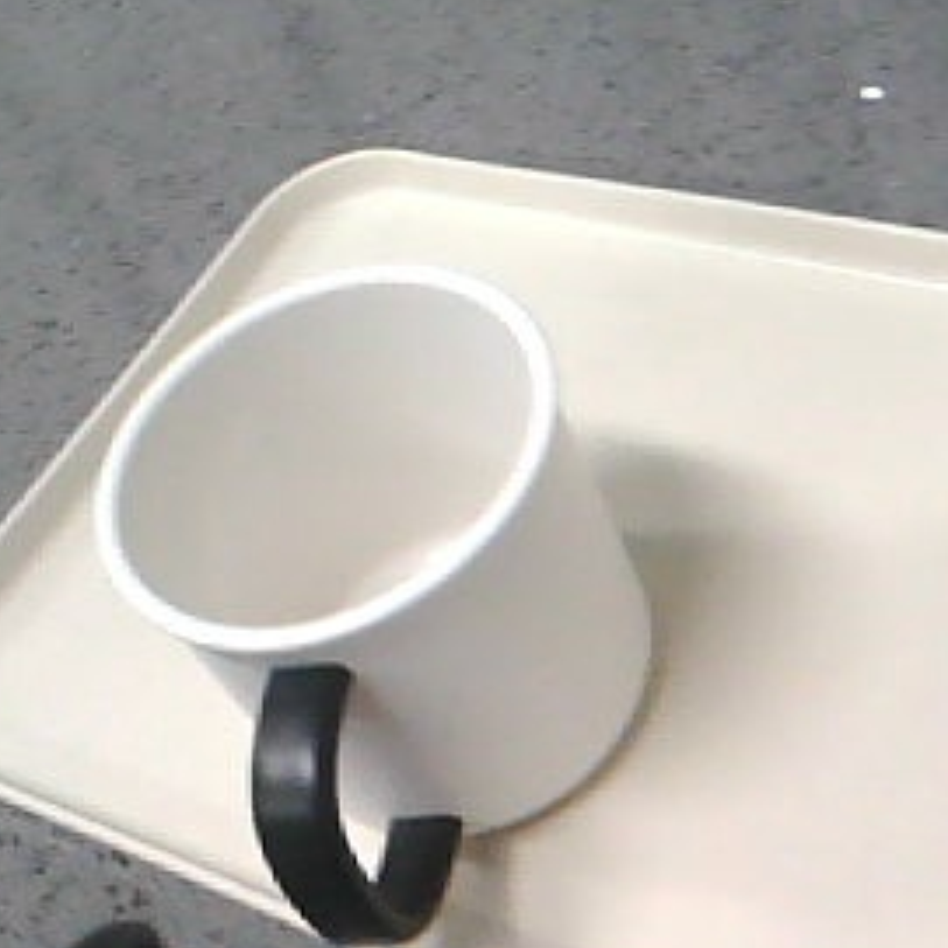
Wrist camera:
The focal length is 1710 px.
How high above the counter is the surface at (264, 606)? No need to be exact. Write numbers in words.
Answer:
five centimetres
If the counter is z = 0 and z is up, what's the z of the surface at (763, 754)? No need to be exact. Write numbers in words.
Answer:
zero centimetres
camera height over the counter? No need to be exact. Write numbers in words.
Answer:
thirty centimetres
